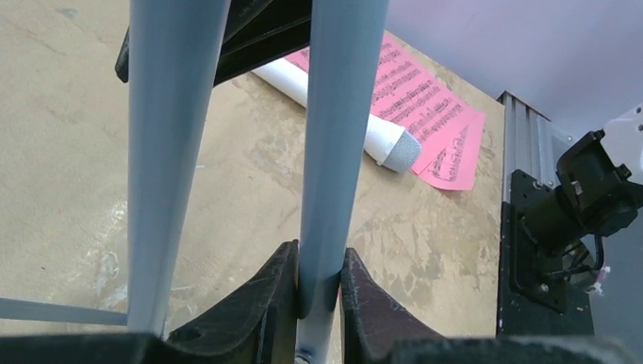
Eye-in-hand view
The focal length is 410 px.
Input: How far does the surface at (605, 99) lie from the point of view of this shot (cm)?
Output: 63.7cm
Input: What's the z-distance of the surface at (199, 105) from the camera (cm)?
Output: 10.8cm
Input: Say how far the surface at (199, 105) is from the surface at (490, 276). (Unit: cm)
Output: 40.6cm
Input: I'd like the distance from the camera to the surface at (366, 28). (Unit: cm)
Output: 8.1cm
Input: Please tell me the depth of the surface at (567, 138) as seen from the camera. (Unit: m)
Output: 0.683m
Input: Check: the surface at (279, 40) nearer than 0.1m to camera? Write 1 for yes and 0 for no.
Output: 0
